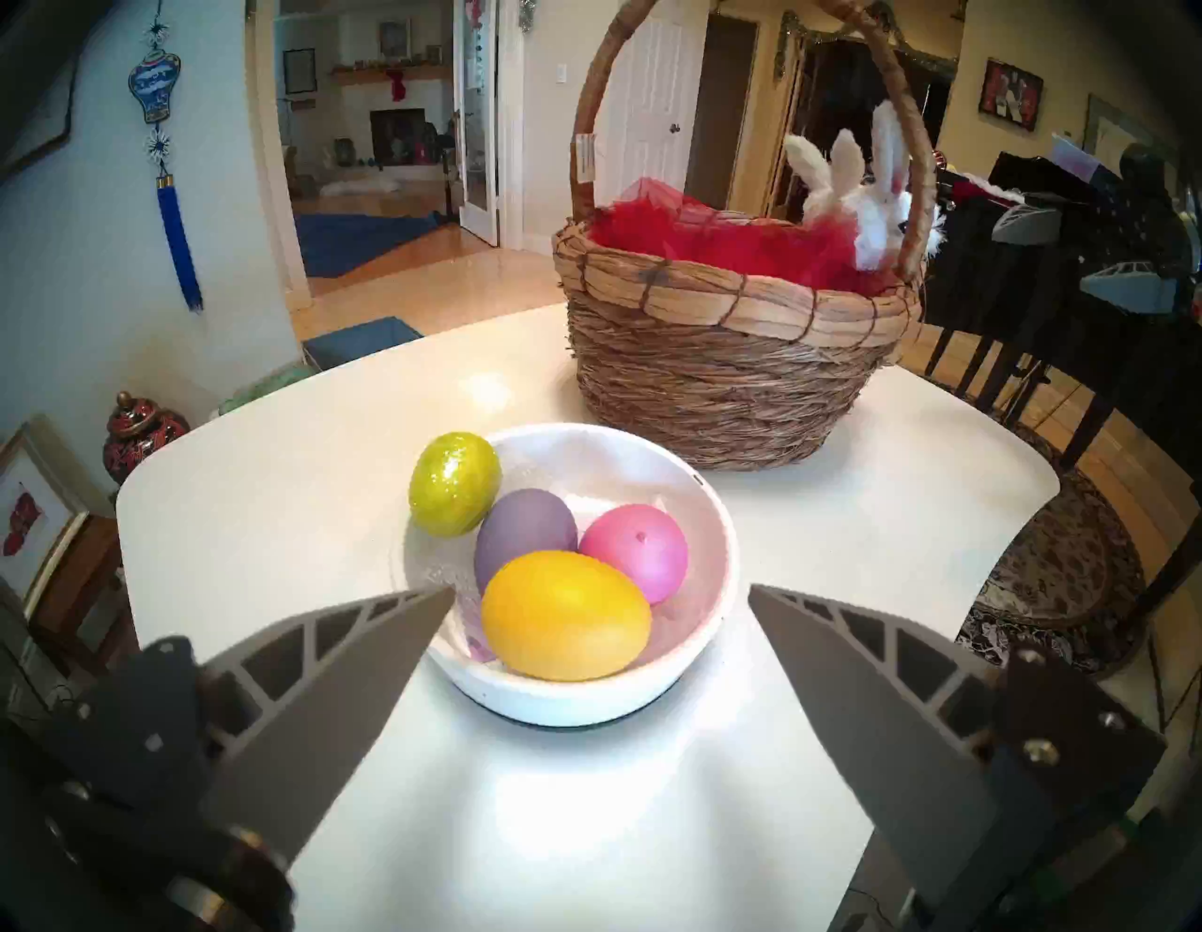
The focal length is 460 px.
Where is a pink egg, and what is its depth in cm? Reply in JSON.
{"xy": [636, 539], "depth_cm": 16.4}
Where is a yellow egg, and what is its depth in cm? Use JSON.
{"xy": [561, 616], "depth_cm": 13.3}
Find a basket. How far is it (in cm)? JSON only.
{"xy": [736, 370], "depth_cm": 23.8}
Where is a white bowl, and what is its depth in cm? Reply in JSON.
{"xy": [598, 467], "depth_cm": 24.0}
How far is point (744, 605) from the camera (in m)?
0.22
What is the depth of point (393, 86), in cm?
414.1
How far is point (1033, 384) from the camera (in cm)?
128.3
